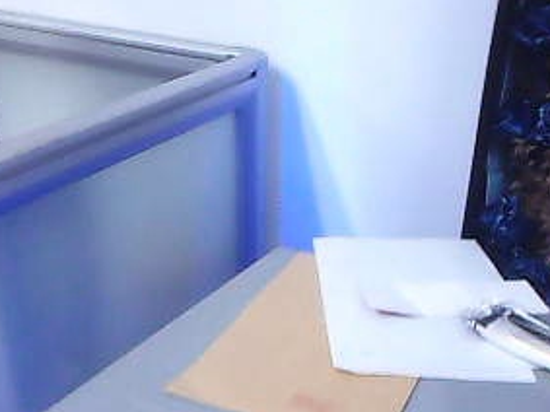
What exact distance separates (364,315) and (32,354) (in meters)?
0.295

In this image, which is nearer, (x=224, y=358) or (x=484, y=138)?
(x=224, y=358)

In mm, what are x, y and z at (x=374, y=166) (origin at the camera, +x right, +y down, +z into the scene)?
(114, -46, 1009)

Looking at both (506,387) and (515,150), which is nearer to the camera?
(506,387)

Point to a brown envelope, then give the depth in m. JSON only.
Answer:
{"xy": [292, 374], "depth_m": 0.579}

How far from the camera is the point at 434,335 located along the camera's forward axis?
2.049 ft

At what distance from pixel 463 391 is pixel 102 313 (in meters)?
0.392

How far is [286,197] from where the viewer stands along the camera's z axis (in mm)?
1080

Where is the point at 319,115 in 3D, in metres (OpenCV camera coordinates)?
(0.052, -0.104, 1.021)

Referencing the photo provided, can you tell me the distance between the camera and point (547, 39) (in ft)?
2.591

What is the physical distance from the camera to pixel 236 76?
94.1 cm

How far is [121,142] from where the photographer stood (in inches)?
31.04

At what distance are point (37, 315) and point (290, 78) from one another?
0.419 m

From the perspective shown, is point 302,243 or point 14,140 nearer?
point 14,140

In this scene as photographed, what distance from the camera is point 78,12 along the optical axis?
114.4 cm

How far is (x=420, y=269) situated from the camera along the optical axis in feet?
2.362

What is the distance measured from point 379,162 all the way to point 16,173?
44.9 cm

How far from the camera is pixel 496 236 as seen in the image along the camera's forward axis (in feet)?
2.690

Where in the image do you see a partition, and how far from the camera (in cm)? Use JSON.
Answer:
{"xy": [20, 208], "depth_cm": 70.8}
